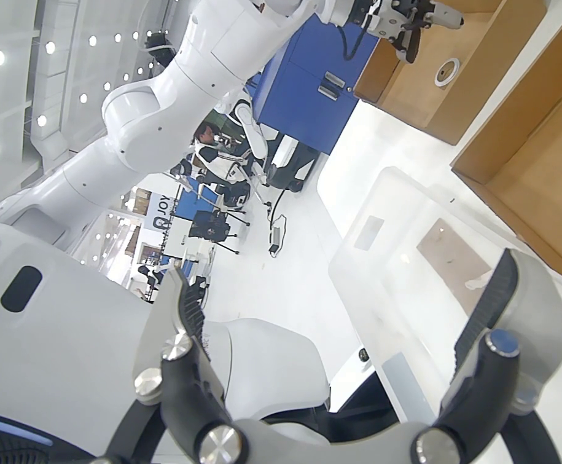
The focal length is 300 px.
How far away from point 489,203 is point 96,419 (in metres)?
0.51

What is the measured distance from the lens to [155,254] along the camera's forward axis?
466.0 centimetres

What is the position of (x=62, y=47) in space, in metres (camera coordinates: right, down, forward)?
(-3.196, -2.711, 4.657)

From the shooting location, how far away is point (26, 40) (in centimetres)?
400.1

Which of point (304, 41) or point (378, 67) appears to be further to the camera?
point (304, 41)

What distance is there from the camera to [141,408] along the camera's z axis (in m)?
0.08

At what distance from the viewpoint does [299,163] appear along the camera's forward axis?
3.09 meters

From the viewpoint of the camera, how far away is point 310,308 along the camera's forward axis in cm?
222.7

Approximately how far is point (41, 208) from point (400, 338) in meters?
0.60

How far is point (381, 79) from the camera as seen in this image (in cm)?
65.2

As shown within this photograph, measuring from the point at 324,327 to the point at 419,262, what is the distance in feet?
5.57

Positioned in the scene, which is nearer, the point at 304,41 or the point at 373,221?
the point at 373,221

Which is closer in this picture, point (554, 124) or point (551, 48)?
point (551, 48)

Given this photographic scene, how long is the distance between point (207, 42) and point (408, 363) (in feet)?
1.70

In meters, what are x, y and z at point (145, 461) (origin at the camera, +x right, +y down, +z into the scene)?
(-0.034, 0.058, 0.073)

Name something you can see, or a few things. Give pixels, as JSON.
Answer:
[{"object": "ring", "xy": [444, 70]}]

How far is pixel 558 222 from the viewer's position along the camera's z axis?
25.5 cm

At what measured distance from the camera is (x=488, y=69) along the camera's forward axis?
36.3 centimetres
